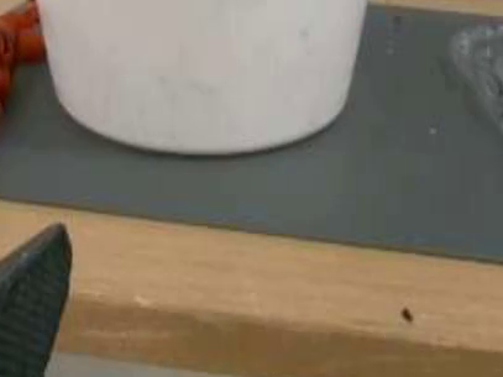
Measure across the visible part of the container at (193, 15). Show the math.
Physical span ≈ 17.4 cm
Endpoints: (39, 6), (361, 26)
Span in pixels = sqrt((361 - 39)^2 + (26 - 6)^2) = 323 px
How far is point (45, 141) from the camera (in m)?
0.329
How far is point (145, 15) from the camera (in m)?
0.284
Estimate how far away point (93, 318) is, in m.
0.231
